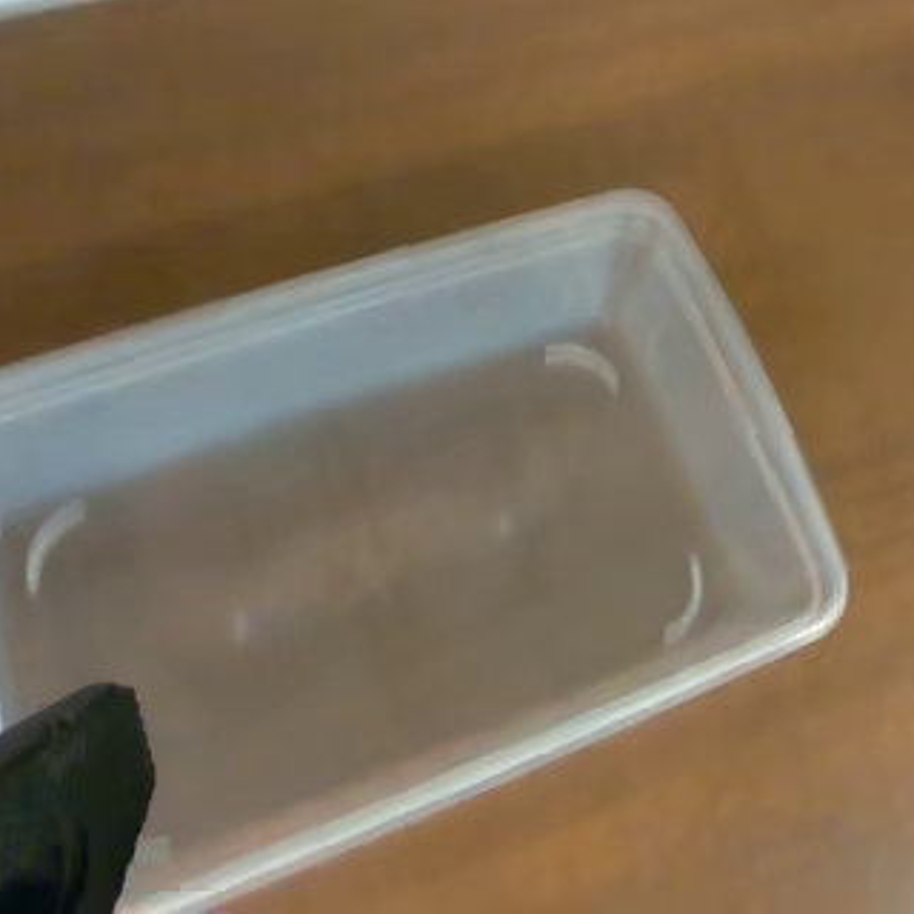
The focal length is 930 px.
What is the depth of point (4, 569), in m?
0.389
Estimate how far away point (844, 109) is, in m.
0.529
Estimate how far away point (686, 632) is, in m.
0.417
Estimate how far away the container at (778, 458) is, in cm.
32.2
